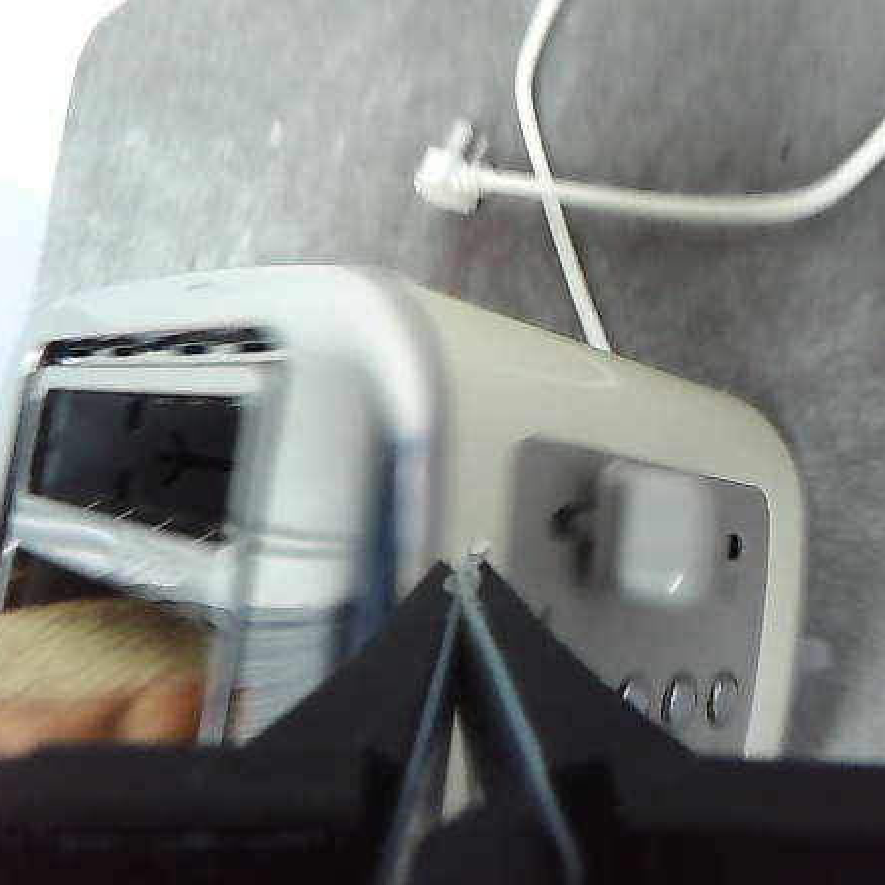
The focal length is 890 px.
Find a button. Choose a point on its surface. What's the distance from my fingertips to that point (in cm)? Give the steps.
Where the fingertips would meet: pixel (476, 579), depth ≈ 13.4 cm
Button: pixel (723, 697), depth ≈ 24.2 cm
Forward = object depth - fingertip depth = 24.2 - 13.4 = 10.8 cm
Right of the fingertips ≈ 6.7 cm
Down from the fingertips ≈ 5.3 cm
Straight-line distance = √(forward² + right² + down²) = √(10.8² + 6.7² + 5.3²) = 13.8 cm
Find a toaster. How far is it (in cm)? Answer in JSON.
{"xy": [252, 450], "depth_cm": 20.4}
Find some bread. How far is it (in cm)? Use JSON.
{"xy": [94, 668], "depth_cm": 21.8}
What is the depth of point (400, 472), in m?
0.17
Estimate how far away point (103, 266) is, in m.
0.80
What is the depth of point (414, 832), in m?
0.09
